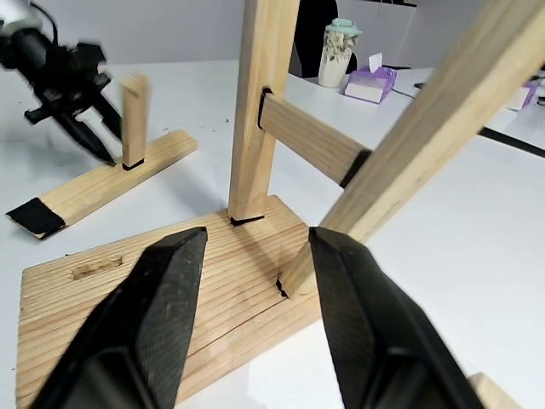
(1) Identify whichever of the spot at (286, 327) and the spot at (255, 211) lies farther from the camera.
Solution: the spot at (255, 211)
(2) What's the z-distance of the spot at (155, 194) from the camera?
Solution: 0.292 m
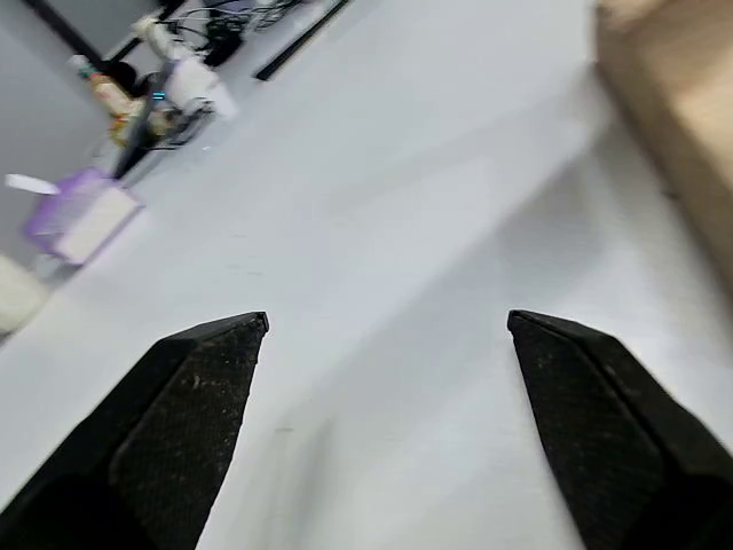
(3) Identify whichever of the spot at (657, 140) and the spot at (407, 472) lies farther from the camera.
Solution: the spot at (657, 140)
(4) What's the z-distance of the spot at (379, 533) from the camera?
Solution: 0.091 m
